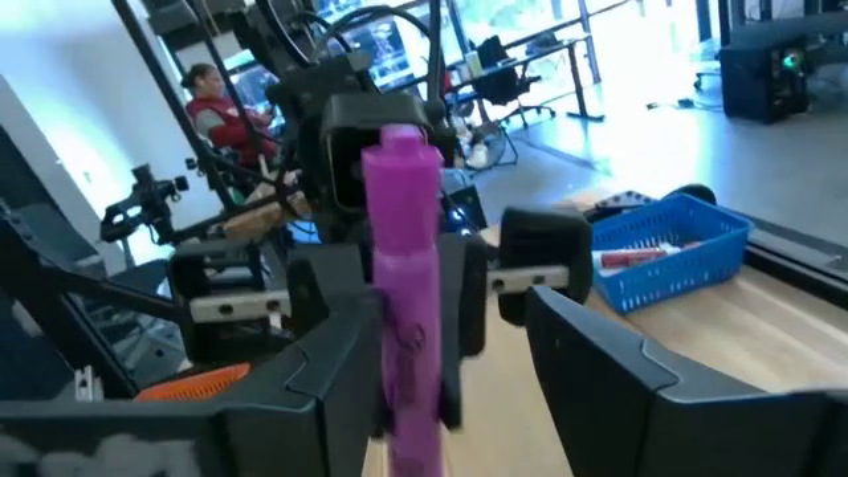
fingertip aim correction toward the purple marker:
Left: 1.5 cm and up: 3.7 cm.
